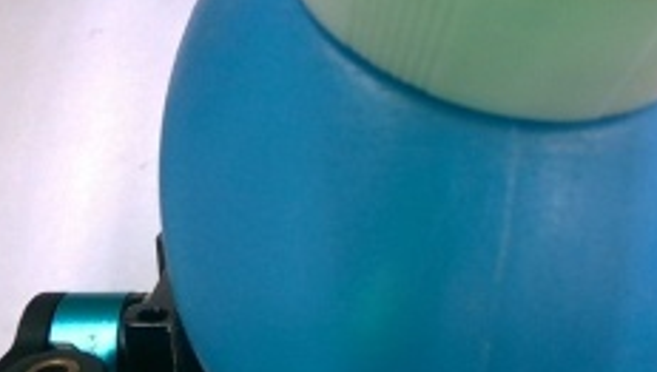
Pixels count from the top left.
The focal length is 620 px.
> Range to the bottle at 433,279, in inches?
1.8 inches.
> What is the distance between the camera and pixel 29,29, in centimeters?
30.0 centimeters.
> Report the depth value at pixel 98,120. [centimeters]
27.5 centimeters.
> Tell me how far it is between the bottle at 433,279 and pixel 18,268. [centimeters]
23.7 centimeters.
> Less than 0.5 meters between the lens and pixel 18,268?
Yes.
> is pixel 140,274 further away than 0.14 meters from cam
Yes.
